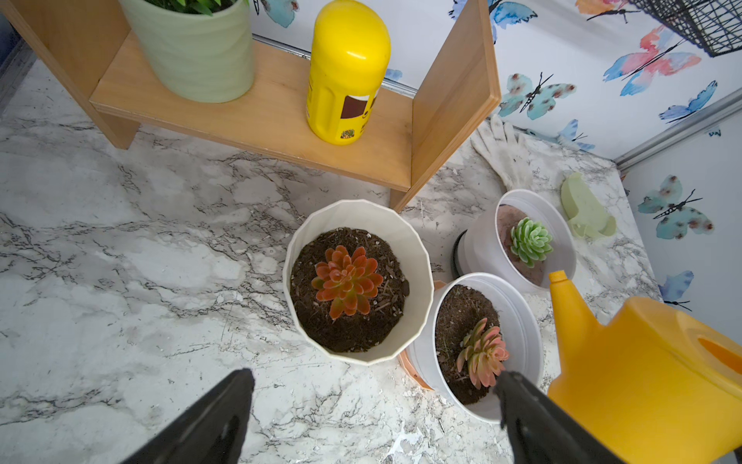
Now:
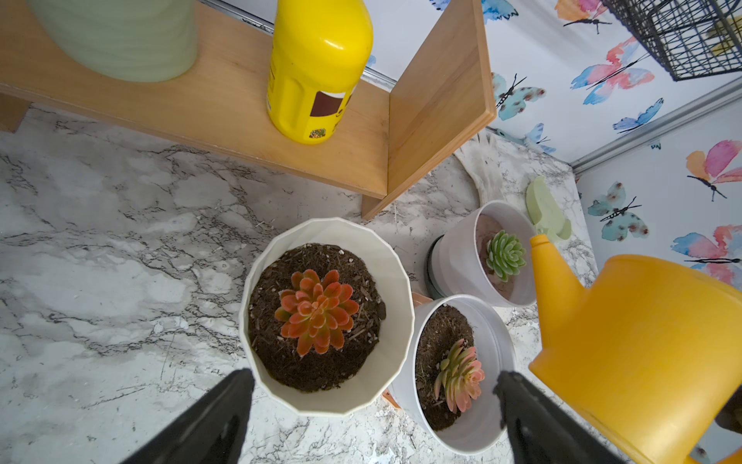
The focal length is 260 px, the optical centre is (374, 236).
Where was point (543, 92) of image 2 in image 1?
[572, 87]
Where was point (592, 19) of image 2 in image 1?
[618, 10]
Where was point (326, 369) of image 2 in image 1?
[354, 334]
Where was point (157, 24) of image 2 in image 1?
[227, 57]
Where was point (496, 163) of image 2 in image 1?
[526, 161]
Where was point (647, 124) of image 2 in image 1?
[701, 110]
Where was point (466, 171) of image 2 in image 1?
[493, 170]
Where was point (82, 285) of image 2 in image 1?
[167, 262]
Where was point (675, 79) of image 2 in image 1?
[712, 55]
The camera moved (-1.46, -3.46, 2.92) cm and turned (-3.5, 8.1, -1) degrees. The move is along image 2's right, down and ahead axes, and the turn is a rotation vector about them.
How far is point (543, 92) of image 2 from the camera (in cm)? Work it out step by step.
Same point in image 1: (572, 87)
Lens distortion: small, but non-square pixels can throw off triangulation
Estimated depth ≈ 54.5 cm
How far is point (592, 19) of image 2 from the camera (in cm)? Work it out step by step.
Same point in image 1: (618, 10)
Lens distortion: small, but non-square pixels can throw off triangulation
Estimated depth ≈ 42.4 cm
